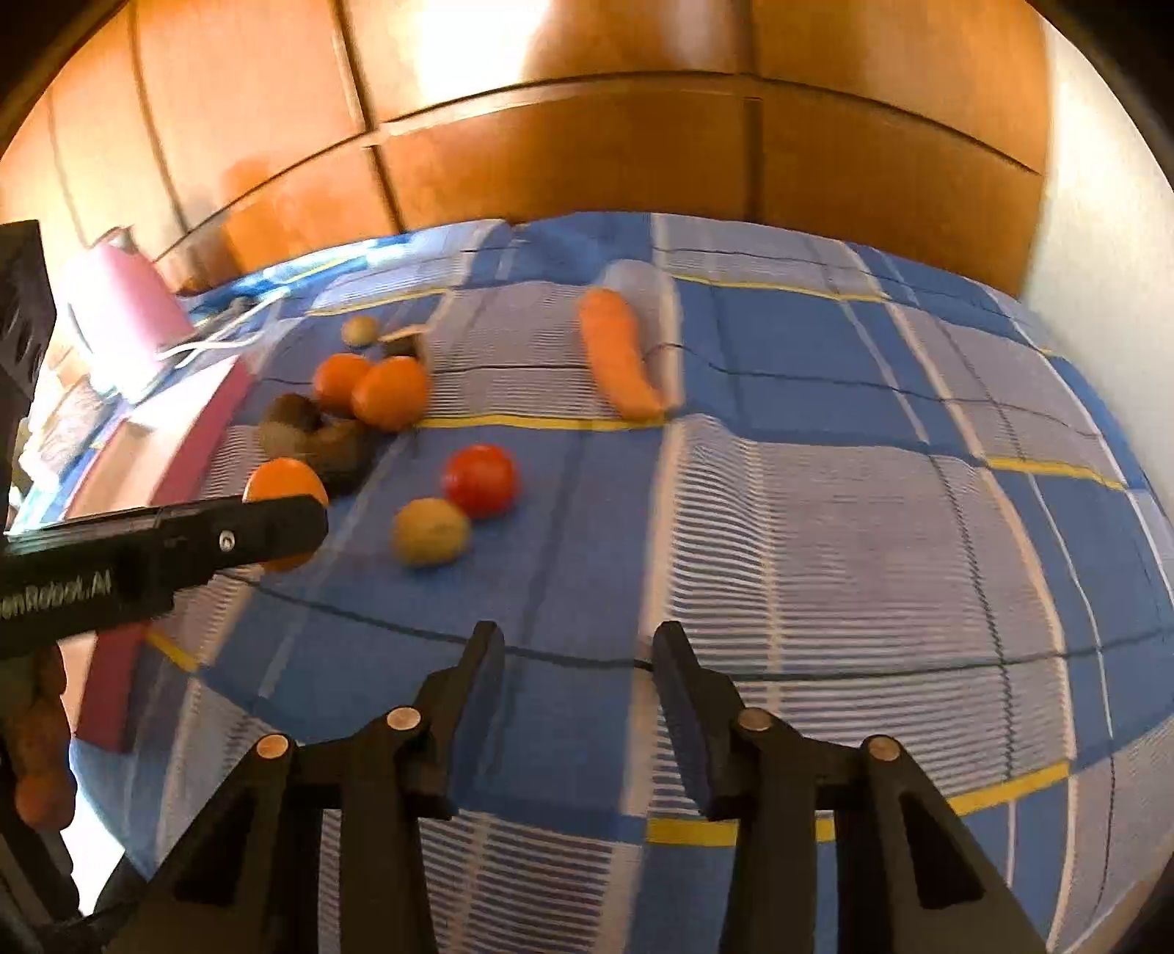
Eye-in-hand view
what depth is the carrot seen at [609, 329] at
217 mm
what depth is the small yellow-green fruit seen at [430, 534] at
153 mm
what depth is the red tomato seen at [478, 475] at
163 mm
